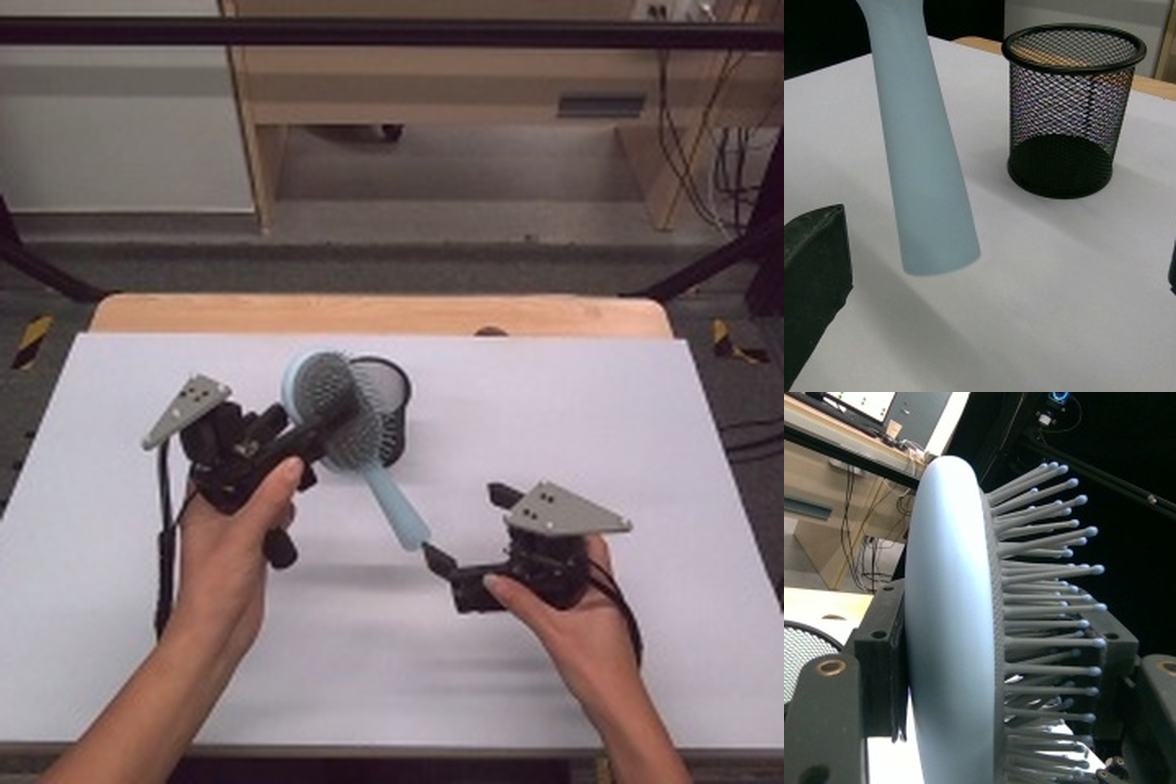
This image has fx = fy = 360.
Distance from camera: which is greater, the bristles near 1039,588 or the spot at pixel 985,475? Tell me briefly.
I'd go with the spot at pixel 985,475.

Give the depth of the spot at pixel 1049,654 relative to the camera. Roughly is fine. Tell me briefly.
Maybe 87mm.

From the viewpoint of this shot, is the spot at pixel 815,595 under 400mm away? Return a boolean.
false

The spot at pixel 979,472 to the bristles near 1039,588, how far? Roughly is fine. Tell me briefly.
Straight line: 1415mm.

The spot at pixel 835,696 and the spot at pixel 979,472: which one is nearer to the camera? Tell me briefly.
It looks like the spot at pixel 835,696 is nearer.

